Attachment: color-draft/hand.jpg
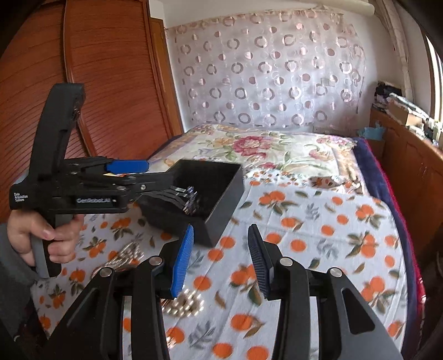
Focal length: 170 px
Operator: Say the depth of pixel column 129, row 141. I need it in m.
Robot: Approx. 0.991 m
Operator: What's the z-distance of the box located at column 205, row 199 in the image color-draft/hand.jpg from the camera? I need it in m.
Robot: Approx. 0.307 m
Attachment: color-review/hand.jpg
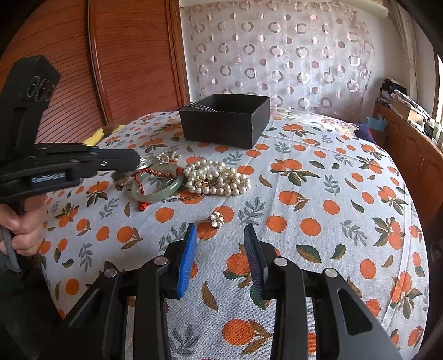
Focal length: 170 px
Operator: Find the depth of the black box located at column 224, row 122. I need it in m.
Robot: Approx. 0.240 m
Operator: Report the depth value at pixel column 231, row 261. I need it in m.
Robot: Approx. 0.129 m
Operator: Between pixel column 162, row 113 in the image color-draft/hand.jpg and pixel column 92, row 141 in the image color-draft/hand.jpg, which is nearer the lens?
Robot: Pixel column 92, row 141 in the image color-draft/hand.jpg
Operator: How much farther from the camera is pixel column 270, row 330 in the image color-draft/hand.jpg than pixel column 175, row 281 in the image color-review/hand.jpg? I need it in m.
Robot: 0.053 m
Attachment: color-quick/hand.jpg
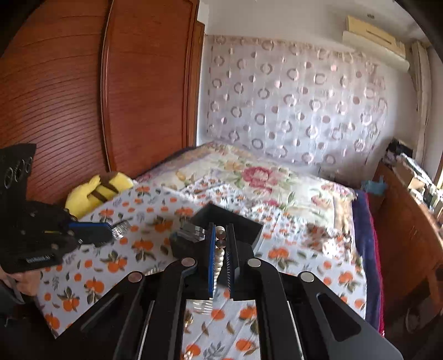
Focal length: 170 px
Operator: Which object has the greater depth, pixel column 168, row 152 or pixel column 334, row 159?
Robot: Pixel column 334, row 159
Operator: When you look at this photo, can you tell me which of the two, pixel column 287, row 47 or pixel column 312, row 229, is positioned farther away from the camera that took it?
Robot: Pixel column 287, row 47
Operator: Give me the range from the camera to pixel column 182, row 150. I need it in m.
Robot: Approx. 1.393 m
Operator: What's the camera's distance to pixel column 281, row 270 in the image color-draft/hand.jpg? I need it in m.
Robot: Approx. 0.071 m
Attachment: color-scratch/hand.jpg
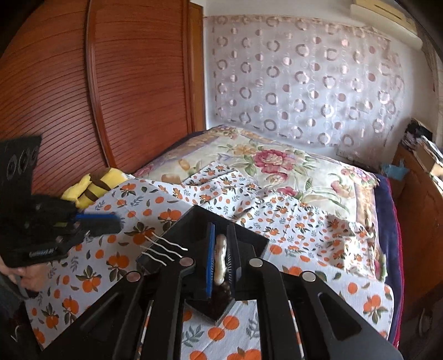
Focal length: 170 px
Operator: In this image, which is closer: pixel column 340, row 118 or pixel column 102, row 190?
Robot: Pixel column 102, row 190
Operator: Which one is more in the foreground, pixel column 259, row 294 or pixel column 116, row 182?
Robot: Pixel column 259, row 294
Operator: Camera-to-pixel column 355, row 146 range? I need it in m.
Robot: Approx. 1.404 m
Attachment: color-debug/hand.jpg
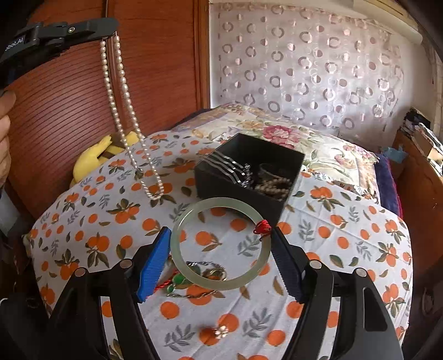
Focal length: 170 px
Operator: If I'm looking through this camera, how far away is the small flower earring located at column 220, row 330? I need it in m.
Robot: Approx. 0.119 m
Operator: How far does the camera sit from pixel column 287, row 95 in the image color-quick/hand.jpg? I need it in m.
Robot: Approx. 1.642 m
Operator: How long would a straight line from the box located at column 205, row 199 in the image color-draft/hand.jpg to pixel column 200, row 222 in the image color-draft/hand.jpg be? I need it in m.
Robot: Approx. 0.120 m
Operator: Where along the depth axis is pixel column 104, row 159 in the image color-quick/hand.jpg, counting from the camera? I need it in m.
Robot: Approx. 0.818 m
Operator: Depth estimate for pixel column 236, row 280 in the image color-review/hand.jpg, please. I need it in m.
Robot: Approx. 0.116 m
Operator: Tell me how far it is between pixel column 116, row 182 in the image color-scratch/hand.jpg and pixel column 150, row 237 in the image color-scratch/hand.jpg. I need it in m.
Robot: Approx. 0.394 m
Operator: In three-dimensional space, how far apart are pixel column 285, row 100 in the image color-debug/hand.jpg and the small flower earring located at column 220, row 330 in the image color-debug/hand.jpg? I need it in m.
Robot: Approx. 2.126 m
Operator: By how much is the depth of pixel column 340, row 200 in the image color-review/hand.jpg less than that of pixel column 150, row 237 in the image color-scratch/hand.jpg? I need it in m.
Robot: 0.119 m
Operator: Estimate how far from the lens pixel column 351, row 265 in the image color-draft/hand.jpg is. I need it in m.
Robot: Approx. 0.151 m
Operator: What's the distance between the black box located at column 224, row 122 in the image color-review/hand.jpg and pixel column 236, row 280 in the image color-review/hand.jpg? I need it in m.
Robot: Approx. 0.208 m
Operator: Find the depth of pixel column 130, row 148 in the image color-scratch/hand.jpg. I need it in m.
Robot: Approx. 0.898 m
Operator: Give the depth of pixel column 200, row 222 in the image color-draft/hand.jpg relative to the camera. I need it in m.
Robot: Approx. 0.187 m
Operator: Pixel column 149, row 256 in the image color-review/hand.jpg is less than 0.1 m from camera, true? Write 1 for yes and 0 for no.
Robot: 0
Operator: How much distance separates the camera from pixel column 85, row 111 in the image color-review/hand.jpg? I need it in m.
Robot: Approx. 0.635 m
